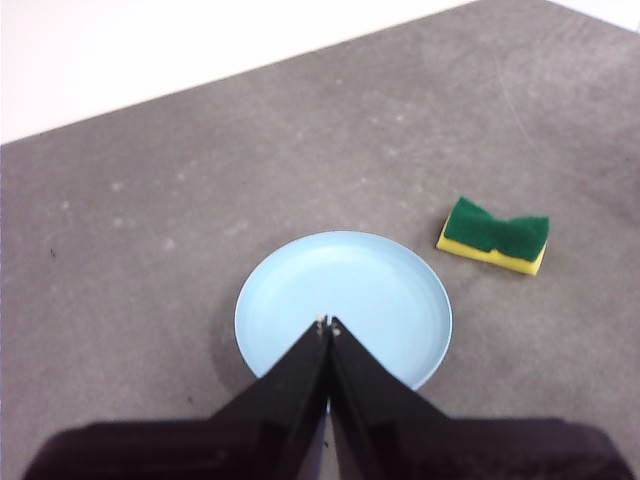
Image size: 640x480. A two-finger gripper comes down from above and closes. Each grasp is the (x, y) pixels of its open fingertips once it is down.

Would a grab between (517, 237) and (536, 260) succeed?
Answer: No

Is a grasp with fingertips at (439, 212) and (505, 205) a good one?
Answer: No

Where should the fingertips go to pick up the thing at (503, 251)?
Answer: [[468, 263], [492, 213]]

